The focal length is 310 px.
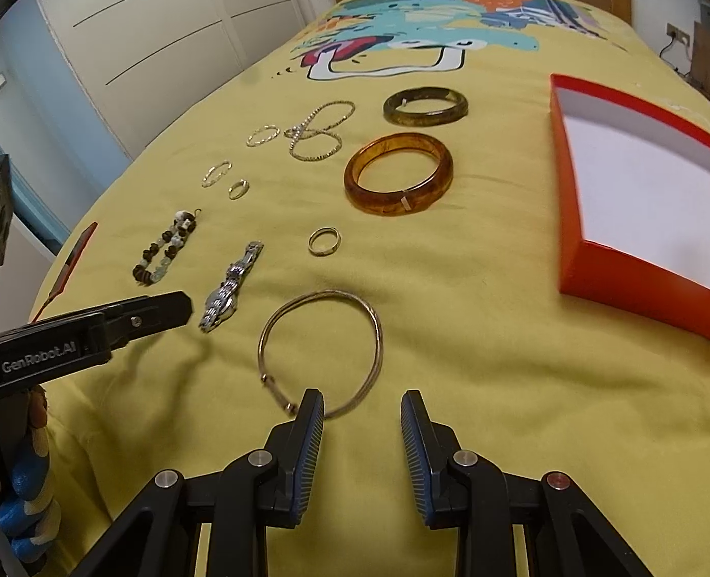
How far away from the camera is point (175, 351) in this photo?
0.593 ft

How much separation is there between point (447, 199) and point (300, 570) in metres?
0.213

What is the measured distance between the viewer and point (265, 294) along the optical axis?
0.183 metres

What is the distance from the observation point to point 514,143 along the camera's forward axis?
19.5cm

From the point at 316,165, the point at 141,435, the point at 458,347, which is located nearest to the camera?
the point at 458,347

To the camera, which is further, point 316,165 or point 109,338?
point 316,165

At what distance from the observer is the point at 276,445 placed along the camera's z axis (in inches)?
3.12

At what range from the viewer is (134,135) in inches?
30.21

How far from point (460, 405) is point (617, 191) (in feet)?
0.585

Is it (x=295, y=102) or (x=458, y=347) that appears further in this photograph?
(x=295, y=102)

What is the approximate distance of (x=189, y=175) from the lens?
0.316m

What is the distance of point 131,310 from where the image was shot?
0.125 meters

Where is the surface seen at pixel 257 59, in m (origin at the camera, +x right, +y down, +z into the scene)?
(-0.472, -1.129, 1.179)

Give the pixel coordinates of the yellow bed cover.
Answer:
(460, 427)

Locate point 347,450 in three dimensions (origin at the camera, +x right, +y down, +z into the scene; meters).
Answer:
(-0.004, 0.069, 0.123)

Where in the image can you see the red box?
(650, 297)

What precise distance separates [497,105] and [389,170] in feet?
0.447

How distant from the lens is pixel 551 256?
140mm

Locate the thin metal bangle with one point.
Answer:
(322,350)

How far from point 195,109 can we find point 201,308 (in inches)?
26.13
